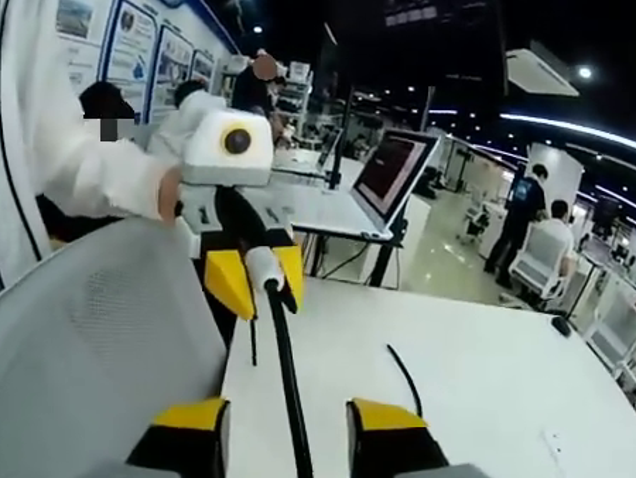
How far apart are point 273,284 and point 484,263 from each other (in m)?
4.19

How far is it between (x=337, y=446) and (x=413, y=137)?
0.65 metres

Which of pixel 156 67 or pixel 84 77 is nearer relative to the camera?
pixel 84 77

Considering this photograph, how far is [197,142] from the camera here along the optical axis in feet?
0.70

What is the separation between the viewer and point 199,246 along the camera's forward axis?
185 millimetres

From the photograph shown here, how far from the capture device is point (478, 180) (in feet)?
16.62

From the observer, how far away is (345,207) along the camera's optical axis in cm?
76.5

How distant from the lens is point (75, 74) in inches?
41.73

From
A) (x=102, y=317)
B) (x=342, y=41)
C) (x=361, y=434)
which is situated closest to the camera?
(x=361, y=434)

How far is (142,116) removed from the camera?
2.03m

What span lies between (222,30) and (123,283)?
436.5cm

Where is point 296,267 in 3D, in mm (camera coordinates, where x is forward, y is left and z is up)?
(190, 14, -19)

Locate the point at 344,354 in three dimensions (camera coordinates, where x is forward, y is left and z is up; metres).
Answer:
(0.476, -0.046, -0.193)

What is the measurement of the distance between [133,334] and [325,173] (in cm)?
136.1

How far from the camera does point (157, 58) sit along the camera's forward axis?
1984mm

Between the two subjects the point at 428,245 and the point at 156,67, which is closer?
the point at 156,67

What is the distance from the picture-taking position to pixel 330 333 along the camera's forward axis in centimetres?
52.1
